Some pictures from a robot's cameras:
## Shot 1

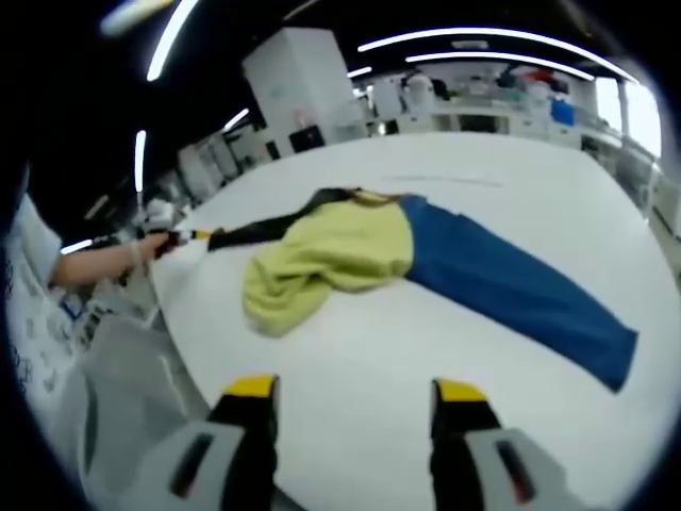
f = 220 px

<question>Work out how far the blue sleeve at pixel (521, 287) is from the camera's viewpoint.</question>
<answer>0.191 m</answer>
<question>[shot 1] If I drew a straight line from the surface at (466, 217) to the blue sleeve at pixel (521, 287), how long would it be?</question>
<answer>0.150 m</answer>
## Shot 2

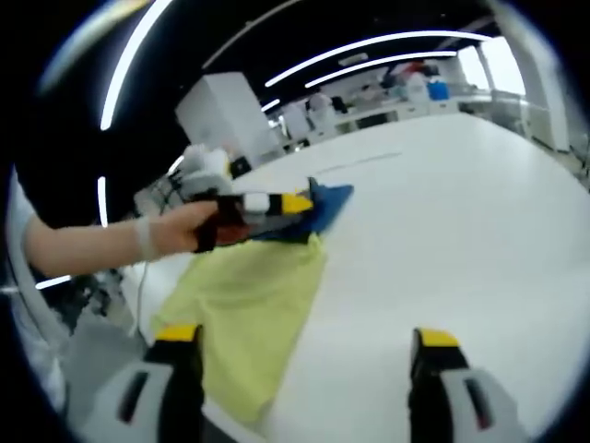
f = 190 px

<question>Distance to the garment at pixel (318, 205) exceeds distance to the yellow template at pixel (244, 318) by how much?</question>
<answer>0.131 m</answer>
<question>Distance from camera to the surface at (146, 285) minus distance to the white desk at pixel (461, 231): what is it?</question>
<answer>0.336 m</answer>
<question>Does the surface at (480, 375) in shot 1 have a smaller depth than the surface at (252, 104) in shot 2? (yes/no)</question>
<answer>yes</answer>
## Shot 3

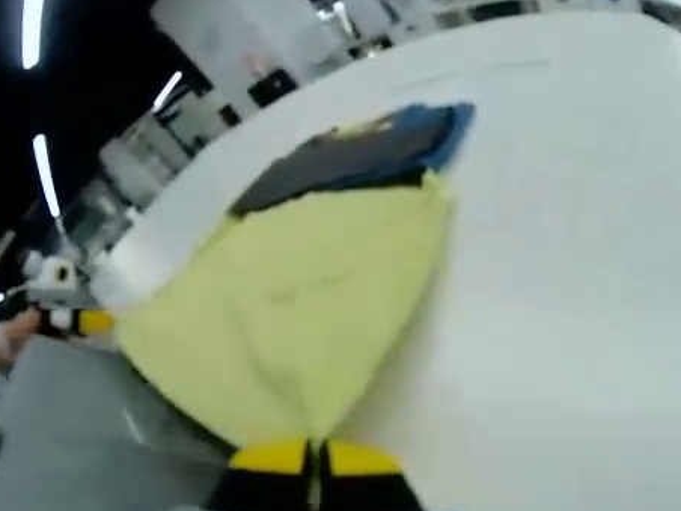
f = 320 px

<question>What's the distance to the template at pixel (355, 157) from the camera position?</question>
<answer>0.358 m</answer>
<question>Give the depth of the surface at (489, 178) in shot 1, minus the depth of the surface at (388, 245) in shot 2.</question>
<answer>0.187 m</answer>
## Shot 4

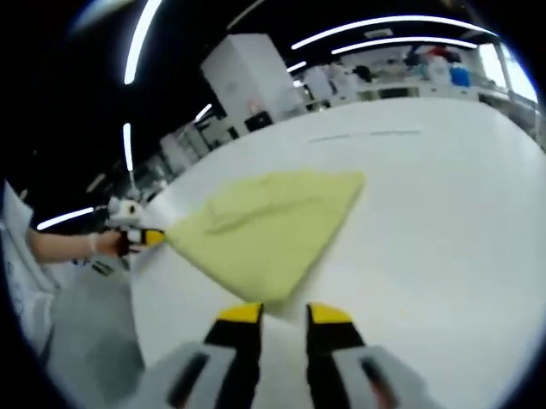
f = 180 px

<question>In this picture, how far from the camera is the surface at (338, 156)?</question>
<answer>0.314 m</answer>
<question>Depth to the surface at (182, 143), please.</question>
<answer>5.224 m</answer>
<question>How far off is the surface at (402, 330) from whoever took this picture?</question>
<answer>0.069 m</answer>
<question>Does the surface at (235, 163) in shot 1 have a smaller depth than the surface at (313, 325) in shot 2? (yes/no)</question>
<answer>no</answer>
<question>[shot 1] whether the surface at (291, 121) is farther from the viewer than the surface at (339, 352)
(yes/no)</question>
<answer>yes</answer>
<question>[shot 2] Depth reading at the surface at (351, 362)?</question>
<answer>0.120 m</answer>
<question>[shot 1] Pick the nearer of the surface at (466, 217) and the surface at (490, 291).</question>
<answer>the surface at (490, 291)</answer>
